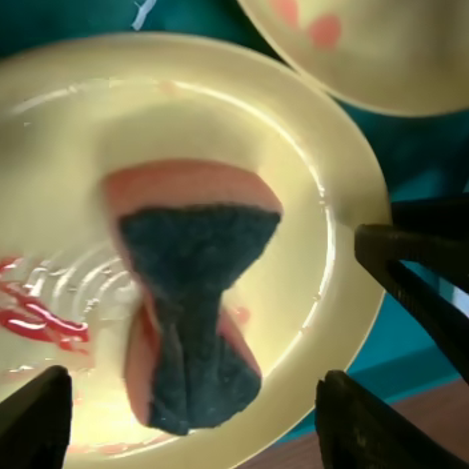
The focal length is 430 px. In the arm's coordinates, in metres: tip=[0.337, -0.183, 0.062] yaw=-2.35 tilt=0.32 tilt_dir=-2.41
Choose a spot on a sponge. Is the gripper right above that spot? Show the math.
Sponge: at (188, 280)
Spot straight below the gripper: (152, 295)
Error right in the picture ≈ 0.010 m
Error up in the picture ≈ 0.006 m
Picture right, in the arm's axes = (cos(yaw), sin(yaw)) = (cos(-2.35), sin(-2.35)) = (-0.703, -0.711)
Picture up, in the arm's axes = (-sin(yaw), cos(yaw)) = (0.711, -0.703)
Move = error right * picture right + error up * picture up = 0.010 * (-0.703, -0.711) + 0.006 * (0.711, -0.703) = (-0.003, -0.011) m
New position = tip + move = (0.337, -0.183) + (-0.003, -0.011) = (0.334, -0.194) m
Distance to move = sqrt((-0.003)^2 + (-0.011)^2) = 0.011 m
Lined up (within 0.02 m)? 0.011 < 0.02, so yes
